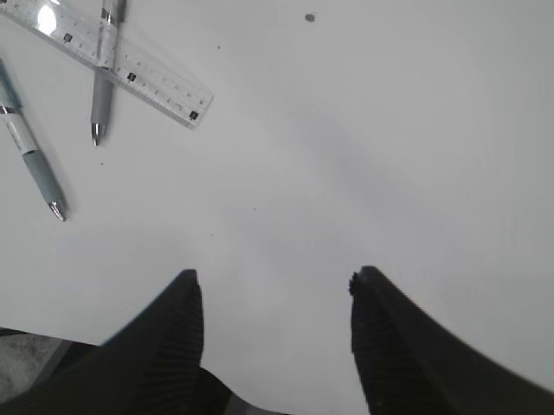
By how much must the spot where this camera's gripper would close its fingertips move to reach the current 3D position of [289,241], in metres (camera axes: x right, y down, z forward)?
(0.009, 0.011, 0.187)

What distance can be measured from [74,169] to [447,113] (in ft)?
0.892

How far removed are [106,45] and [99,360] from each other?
10.90 inches

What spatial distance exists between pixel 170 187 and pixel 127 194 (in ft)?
0.111

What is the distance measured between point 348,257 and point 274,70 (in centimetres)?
14.2

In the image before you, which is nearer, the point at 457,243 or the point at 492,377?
the point at 492,377

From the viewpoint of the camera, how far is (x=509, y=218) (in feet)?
0.944

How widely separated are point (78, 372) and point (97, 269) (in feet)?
0.913

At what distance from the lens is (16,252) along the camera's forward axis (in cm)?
33.4

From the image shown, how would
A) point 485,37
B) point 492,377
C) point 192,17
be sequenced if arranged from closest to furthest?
point 492,377, point 485,37, point 192,17

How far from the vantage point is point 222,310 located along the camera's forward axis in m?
0.318

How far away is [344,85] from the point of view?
0.294 metres

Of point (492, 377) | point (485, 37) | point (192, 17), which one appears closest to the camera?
point (492, 377)

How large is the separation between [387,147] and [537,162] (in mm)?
97

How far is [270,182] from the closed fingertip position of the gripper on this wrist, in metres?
0.187

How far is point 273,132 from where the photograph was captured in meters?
0.302

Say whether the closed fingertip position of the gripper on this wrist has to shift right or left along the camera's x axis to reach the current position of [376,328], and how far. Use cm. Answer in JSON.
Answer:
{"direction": "right", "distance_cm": 2.3}

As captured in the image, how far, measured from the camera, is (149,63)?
0.305 metres

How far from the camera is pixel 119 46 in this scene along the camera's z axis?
30.5cm

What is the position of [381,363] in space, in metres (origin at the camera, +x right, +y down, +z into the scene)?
(0.023, 0.038, 0.094)

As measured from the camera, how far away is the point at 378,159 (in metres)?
0.295

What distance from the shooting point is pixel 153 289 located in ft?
1.060

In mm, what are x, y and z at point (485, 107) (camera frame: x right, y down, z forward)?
(137, -55, 284)

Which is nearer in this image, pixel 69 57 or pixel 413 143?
pixel 413 143

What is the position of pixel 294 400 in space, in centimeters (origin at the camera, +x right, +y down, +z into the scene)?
(1.2, 15.5, 31.7)

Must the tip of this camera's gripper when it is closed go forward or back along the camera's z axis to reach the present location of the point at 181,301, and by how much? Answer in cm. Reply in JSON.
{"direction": "back", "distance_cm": 2.5}

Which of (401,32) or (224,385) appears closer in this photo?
(401,32)
